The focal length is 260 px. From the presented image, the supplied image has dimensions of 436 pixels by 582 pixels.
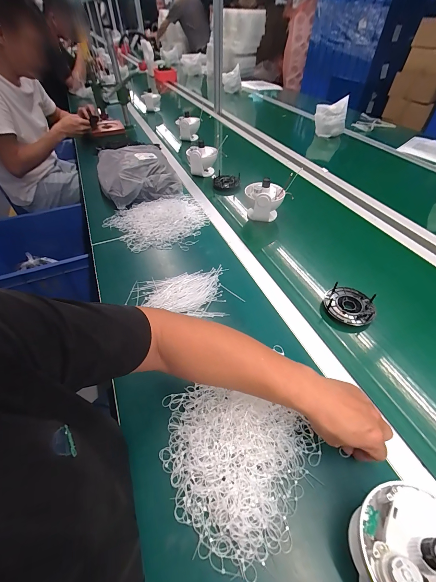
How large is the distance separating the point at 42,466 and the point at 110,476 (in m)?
0.12

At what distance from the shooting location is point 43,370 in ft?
0.71

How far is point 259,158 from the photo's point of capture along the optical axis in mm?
1055

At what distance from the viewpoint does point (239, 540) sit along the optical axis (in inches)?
12.35

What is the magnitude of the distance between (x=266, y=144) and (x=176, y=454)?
3.918 ft

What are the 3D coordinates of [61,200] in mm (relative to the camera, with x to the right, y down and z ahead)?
(-764, -439, 1276)

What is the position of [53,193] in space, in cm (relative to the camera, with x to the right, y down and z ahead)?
(-80.2, -47.8, 127.6)

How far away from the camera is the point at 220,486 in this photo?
0.34 metres

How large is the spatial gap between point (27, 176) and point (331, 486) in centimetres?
155.2

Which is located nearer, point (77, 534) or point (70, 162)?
point (77, 534)

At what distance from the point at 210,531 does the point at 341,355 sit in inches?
14.73

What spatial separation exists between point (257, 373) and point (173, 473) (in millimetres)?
191

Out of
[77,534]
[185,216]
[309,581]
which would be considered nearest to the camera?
[77,534]

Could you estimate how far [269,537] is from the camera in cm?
31.8

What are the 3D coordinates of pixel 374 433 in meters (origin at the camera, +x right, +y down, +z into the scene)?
(0.189, 0.172, 0.316)

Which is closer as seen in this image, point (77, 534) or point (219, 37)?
point (77, 534)

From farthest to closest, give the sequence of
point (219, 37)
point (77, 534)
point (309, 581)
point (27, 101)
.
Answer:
point (219, 37), point (27, 101), point (309, 581), point (77, 534)

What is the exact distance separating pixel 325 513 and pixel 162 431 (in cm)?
24.5

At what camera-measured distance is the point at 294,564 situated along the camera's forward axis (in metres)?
0.31

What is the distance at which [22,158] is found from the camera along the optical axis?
108.2cm

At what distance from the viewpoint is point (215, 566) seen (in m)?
0.30

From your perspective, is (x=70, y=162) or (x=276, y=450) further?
(x=70, y=162)

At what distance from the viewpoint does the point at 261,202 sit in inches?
29.52
